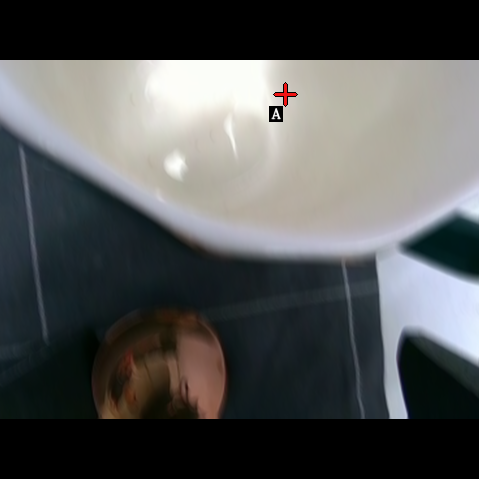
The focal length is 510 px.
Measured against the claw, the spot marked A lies right.
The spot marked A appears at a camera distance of 6 inches.
